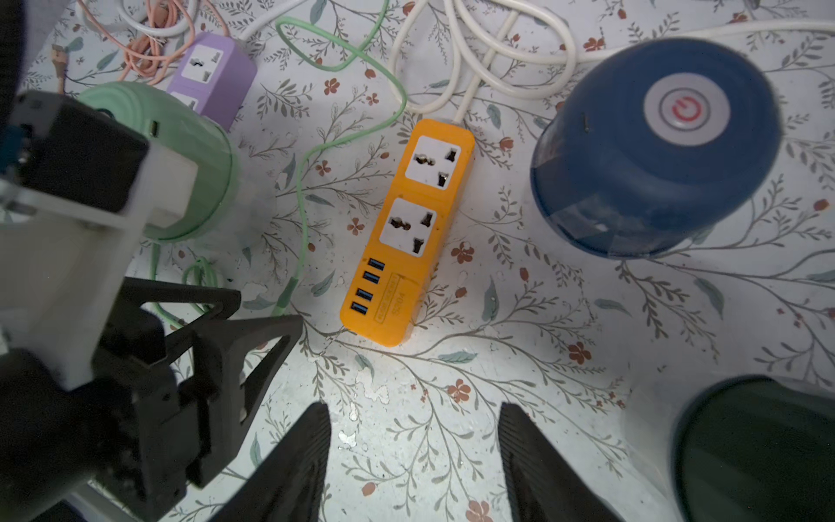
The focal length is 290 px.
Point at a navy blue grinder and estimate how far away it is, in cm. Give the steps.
Pixel: (655, 148)
Endpoints: (592, 69), (716, 224)
Apparent span = sqrt((716 - 592)^2 + (224 - 69)^2) = 198 px
Actual span: about 8.1 cm
Distance from the camera = focal length * actual span / apparent span = 290 * 8.1 / 198 = 11.9 cm
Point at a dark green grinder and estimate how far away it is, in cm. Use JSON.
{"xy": [759, 446], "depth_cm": 11.3}
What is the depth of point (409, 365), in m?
0.223
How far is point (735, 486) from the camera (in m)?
0.121
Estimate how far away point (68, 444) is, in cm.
9.8
